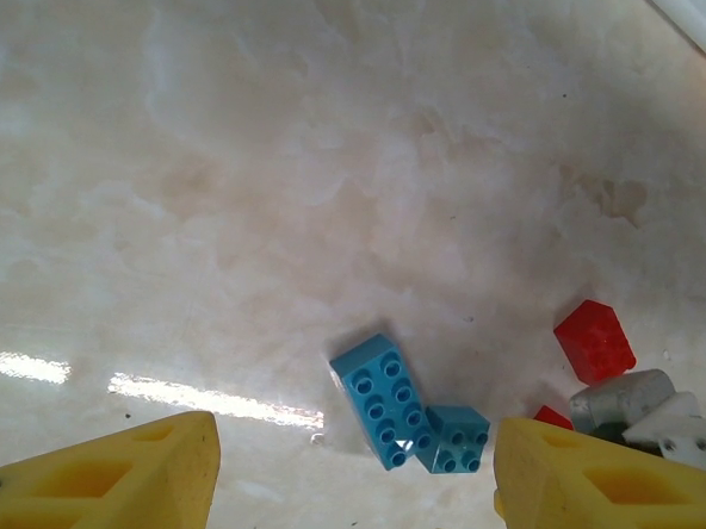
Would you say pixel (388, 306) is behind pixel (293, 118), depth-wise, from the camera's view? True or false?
true
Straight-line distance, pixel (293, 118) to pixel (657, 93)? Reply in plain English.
Just about 0.228 metres.
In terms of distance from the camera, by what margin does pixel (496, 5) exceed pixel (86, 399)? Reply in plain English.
Estimated 0.031 metres.
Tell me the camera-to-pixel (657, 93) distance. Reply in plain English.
About 0.283 metres.
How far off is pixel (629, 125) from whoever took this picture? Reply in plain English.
Depth: 0.280 metres.
